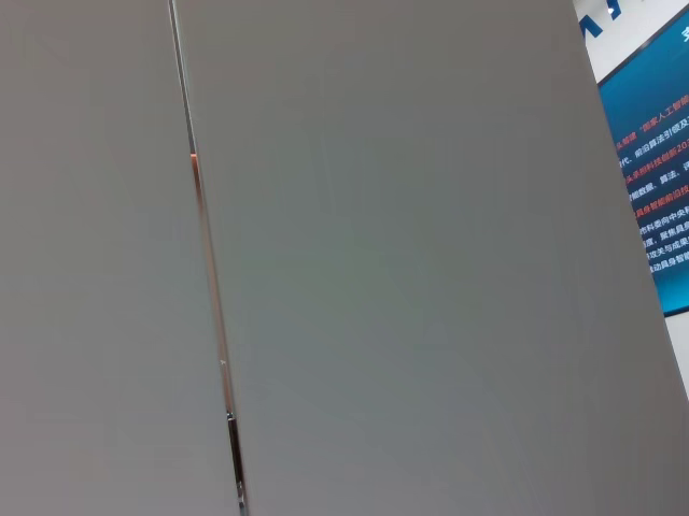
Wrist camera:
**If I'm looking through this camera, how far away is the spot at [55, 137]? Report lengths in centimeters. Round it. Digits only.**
45

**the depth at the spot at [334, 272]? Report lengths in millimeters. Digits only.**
500

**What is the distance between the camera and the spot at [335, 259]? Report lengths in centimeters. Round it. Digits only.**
50

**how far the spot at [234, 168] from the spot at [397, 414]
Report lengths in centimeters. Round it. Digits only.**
22

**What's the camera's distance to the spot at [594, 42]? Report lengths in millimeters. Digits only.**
6526

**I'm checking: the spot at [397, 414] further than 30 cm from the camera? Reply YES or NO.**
YES

